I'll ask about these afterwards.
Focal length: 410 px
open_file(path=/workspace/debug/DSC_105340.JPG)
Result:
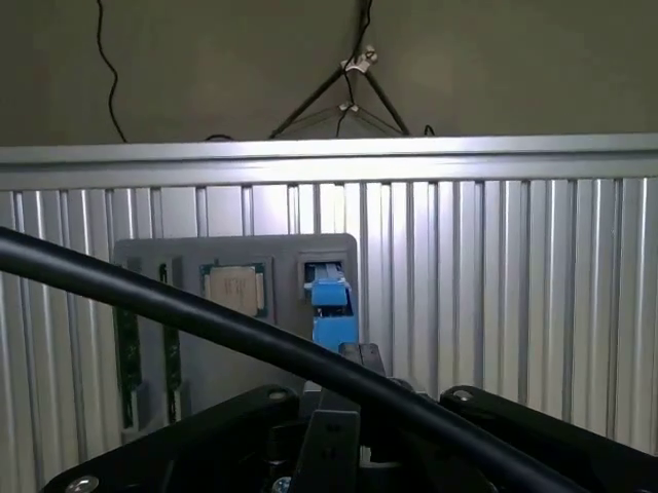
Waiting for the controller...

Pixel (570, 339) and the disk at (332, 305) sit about 0.279 meters from each other.
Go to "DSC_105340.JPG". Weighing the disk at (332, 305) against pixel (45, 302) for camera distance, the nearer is the disk at (332, 305).
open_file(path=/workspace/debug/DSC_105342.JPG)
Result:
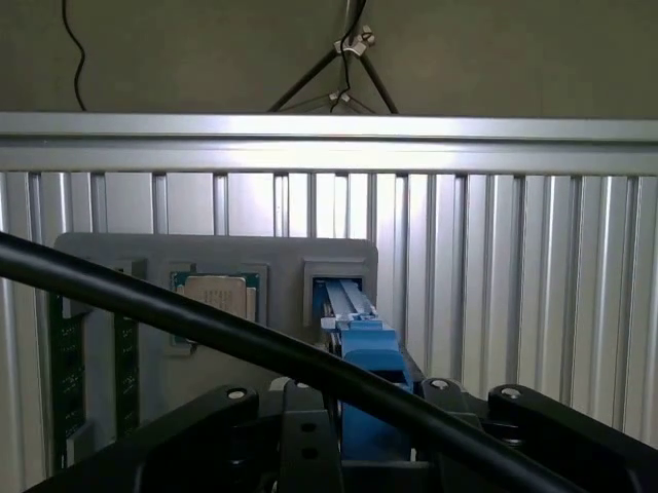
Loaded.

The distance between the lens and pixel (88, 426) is 0.258 meters.
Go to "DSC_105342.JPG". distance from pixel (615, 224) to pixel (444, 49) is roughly 0.974 meters
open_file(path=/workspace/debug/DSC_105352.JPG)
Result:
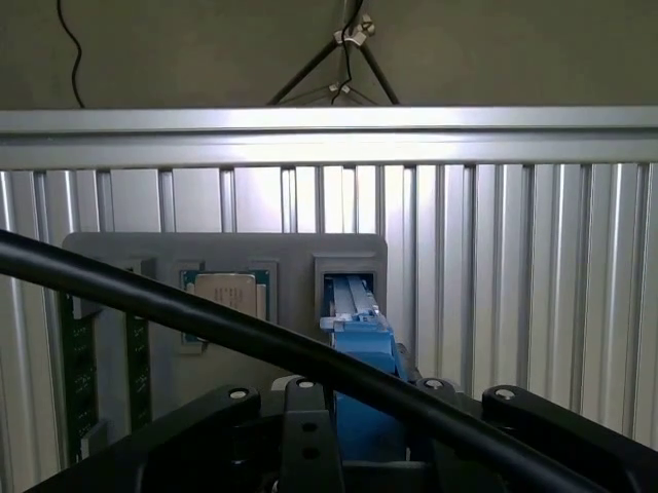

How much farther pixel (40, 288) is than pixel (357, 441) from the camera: 0.147 meters.
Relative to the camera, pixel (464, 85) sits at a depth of 1.085 meters.
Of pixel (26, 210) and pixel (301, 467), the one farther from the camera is pixel (26, 210).
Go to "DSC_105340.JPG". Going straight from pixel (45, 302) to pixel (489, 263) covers 0.391 meters.
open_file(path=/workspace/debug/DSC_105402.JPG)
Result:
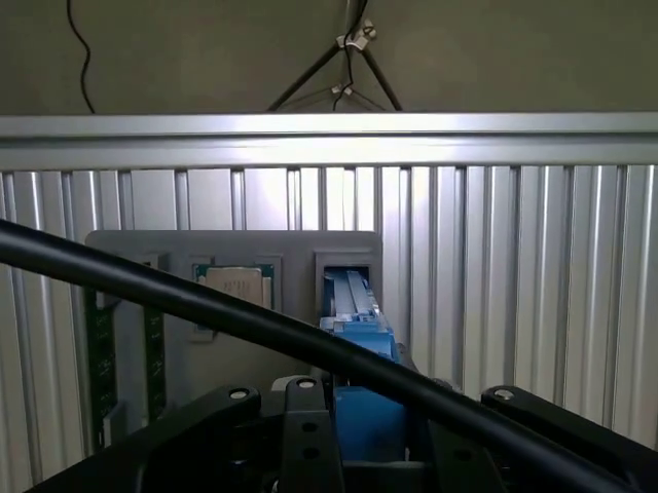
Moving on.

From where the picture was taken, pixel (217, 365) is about 0.288 meters away.
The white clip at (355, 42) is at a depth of 0.727 meters.
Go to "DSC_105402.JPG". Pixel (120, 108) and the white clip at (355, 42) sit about 0.690 meters from each other.
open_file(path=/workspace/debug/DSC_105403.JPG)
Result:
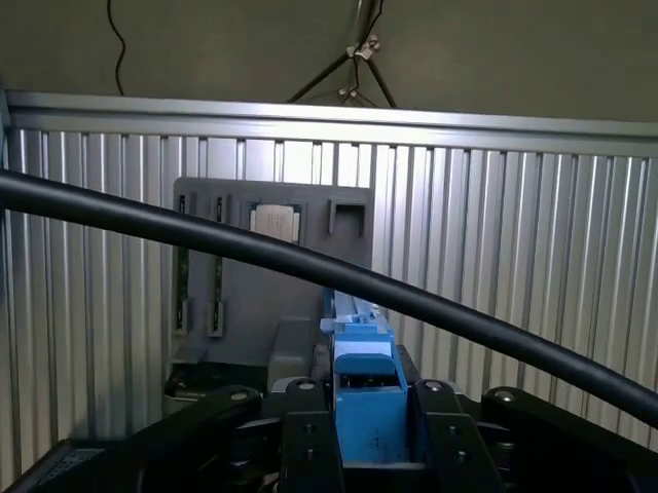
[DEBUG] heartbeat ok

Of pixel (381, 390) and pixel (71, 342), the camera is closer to pixel (381, 390).
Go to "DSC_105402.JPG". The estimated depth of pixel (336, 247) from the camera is 0.281 meters.
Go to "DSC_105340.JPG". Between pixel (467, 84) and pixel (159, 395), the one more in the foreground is pixel (159, 395).
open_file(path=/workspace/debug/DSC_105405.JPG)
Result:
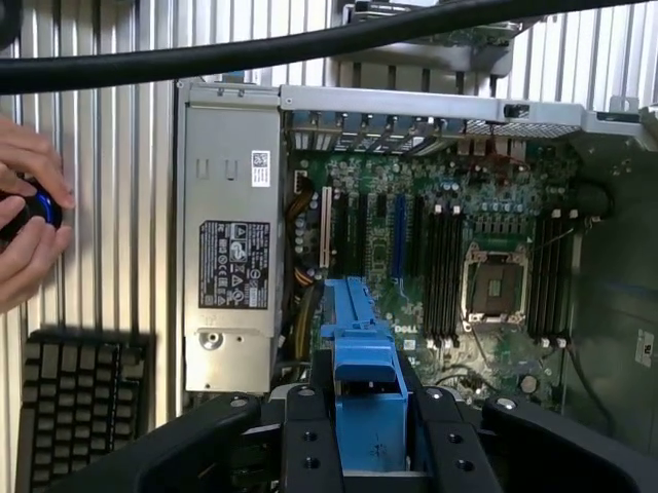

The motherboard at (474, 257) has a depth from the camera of 0.457 meters.
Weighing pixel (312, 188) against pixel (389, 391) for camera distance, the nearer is pixel (389, 391).
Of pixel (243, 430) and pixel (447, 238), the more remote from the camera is pixel (447, 238).
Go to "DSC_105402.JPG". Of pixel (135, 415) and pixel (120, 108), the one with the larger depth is pixel (120, 108).
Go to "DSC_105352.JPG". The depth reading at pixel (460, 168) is 0.268 meters.
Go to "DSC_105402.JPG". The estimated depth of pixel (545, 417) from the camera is 0.097 meters.
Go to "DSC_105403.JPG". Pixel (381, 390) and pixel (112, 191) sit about 0.397 meters from each other.
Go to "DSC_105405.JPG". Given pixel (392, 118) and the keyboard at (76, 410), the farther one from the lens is the keyboard at (76, 410).
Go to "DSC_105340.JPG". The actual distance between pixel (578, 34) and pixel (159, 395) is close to 1.415 meters.
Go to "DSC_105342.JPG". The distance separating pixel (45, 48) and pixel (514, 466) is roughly 1.356 meters.
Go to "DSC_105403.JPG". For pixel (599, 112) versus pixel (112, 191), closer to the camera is pixel (112, 191).
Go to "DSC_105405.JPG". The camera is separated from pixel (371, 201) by 0.447 meters.
